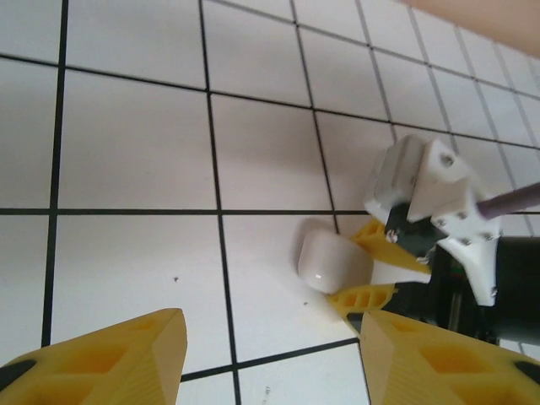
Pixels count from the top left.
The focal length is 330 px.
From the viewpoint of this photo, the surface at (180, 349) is 88 mm away.
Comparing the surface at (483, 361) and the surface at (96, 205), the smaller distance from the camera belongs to the surface at (483, 361).
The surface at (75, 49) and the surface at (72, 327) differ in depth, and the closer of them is the surface at (72, 327).
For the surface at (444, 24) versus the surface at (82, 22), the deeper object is the surface at (444, 24).
